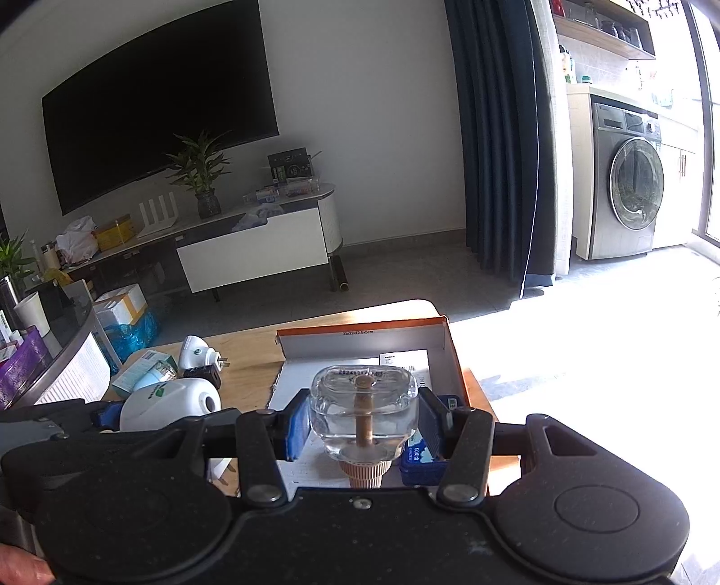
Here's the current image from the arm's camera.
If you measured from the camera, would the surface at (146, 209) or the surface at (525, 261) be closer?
The surface at (525, 261) is closer.
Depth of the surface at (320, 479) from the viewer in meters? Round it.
Depth: 0.3 m.
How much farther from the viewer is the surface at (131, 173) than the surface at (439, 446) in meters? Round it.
My estimate is 1.2 m.
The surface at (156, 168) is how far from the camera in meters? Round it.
Looks like 1.3 m.
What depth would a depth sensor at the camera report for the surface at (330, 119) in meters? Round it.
It's roughly 1.4 m from the lens.
